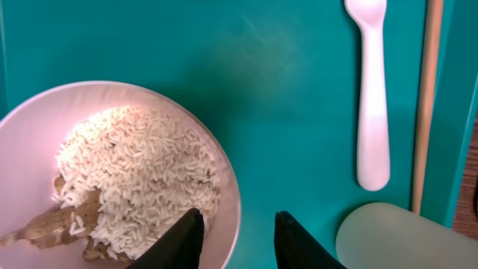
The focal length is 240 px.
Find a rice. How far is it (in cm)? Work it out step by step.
Location: (133, 154)
Endpoints: (61, 205), (212, 152)
Size in pixels = √((212 − 61)² + (205 − 152)²) = 160 px
Actual size ≈ 9.1 cm
Depth = focal length × actual size / size in pixels = 240 × 9.1 / 160 = 13.7 cm
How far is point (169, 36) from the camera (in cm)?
14.9
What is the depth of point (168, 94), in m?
0.154
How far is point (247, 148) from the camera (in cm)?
16.2
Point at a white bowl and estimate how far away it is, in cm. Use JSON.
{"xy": [37, 125], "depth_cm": 11.8}
